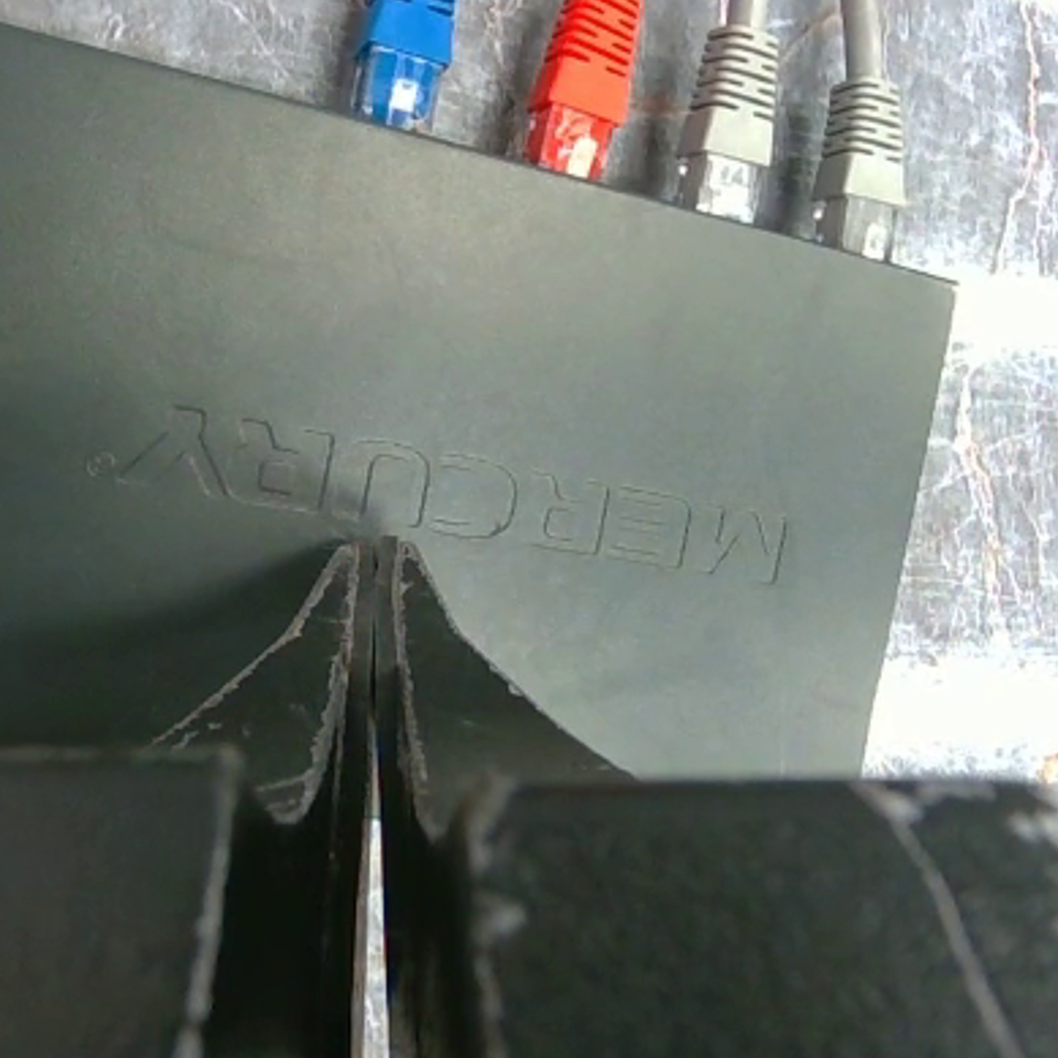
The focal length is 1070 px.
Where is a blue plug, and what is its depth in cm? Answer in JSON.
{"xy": [406, 23], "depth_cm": 15.9}
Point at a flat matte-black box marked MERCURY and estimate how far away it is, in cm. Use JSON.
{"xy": [401, 463], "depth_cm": 15.4}
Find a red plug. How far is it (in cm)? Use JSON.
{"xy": [588, 77], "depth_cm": 16.7}
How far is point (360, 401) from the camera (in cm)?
15.2
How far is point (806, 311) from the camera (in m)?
0.17
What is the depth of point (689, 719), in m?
0.17
